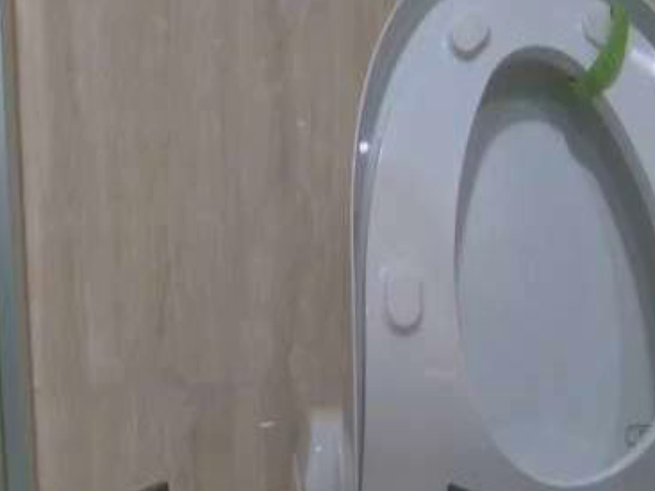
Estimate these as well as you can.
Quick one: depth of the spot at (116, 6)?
805 mm
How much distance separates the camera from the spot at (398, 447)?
451 mm
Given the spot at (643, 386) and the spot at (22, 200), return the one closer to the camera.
The spot at (643, 386)
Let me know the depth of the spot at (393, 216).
516 mm
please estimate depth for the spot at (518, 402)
566 mm
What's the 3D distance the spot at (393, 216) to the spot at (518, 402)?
191 mm
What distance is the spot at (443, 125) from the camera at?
549 mm
